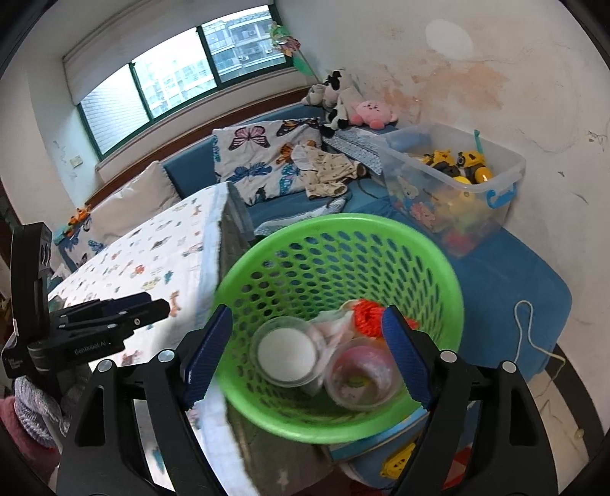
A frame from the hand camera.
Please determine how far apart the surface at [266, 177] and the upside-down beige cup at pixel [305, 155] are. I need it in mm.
I can't find the upside-down beige cup in this picture.

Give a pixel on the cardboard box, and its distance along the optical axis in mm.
This photo doesn't show any cardboard box.

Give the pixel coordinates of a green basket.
[343, 244]

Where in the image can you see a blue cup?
This photo doesn't show any blue cup.

